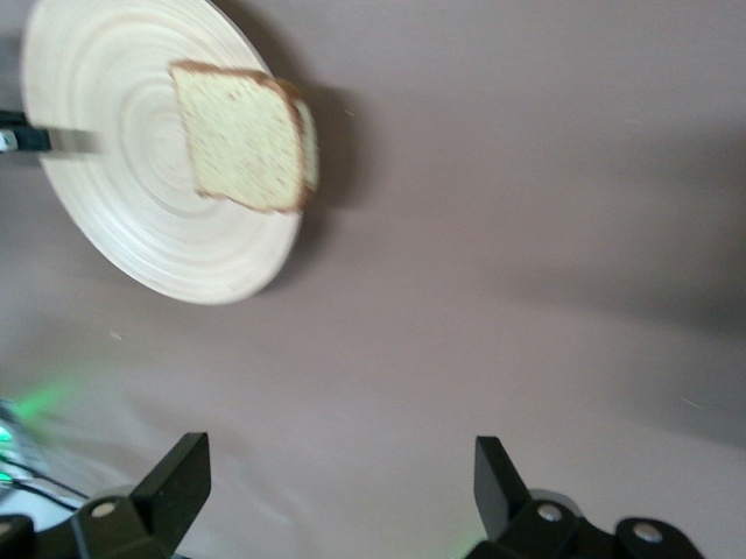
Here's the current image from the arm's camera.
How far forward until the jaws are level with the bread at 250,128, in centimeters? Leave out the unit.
21.8

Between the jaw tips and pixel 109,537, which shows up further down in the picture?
pixel 109,537

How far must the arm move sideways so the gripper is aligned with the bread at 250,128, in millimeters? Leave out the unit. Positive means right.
-88

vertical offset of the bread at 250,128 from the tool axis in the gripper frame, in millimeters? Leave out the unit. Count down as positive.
-159

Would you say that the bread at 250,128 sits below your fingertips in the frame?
no

